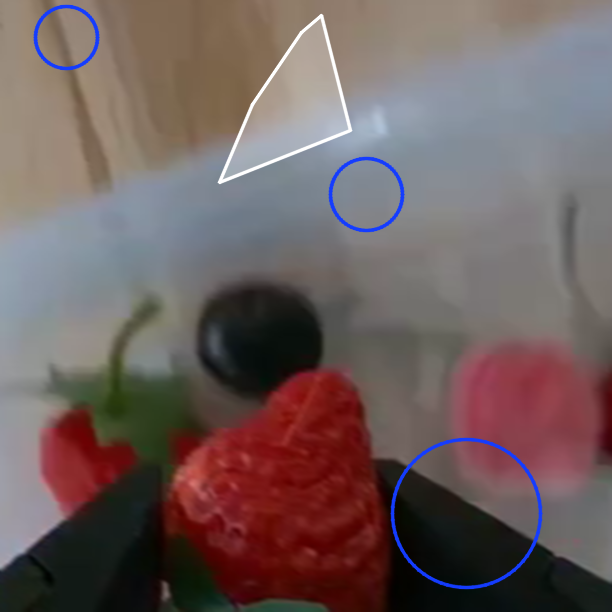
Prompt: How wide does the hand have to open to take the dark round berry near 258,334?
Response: 2.7 centimeters.

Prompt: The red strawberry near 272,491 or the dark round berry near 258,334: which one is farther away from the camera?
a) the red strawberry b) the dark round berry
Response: b) the dark round berry

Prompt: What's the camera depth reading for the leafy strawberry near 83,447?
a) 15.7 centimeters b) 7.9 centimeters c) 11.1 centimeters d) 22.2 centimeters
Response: a) 15.7 centimeters

